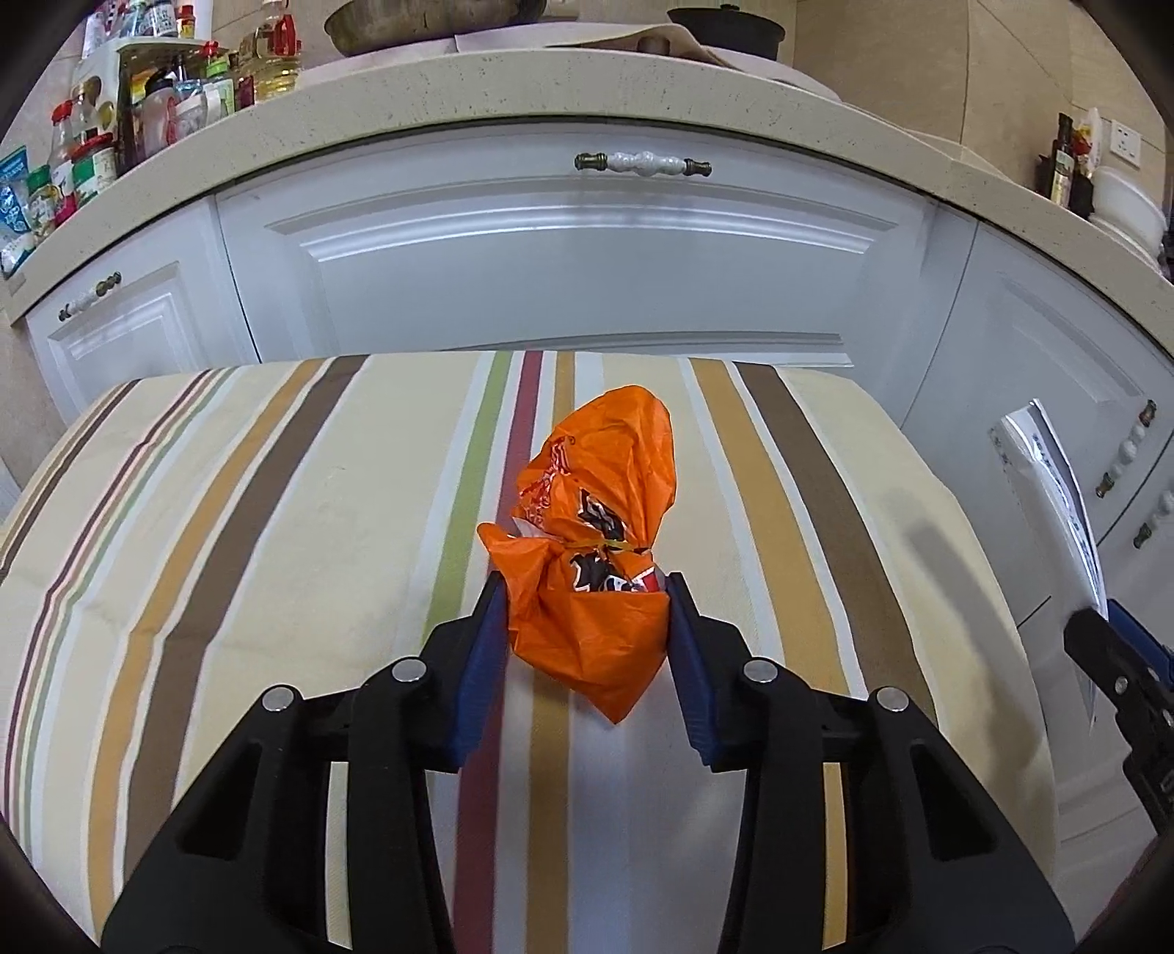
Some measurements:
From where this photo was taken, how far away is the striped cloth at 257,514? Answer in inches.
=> From the lens, the striped cloth at 257,514 is about 7.2 in away.
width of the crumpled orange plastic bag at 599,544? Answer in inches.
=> To fit around the crumpled orange plastic bag at 599,544, the fingers should spread 1.8 in.
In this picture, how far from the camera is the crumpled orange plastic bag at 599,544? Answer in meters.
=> Relative to the camera, the crumpled orange plastic bag at 599,544 sits at a depth of 0.117 m.
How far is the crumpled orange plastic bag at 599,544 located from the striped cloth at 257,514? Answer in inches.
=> The distance of the crumpled orange plastic bag at 599,544 from the striped cloth at 257,514 is about 7.1 in.
